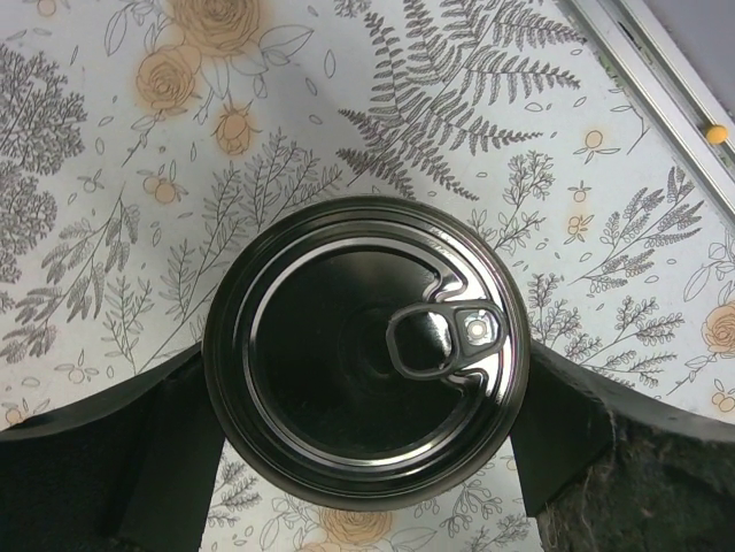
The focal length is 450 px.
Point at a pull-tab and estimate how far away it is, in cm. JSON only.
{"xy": [434, 338], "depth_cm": 12.1}
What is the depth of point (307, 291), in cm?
11.9
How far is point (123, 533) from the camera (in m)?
0.079
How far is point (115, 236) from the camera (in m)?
0.221
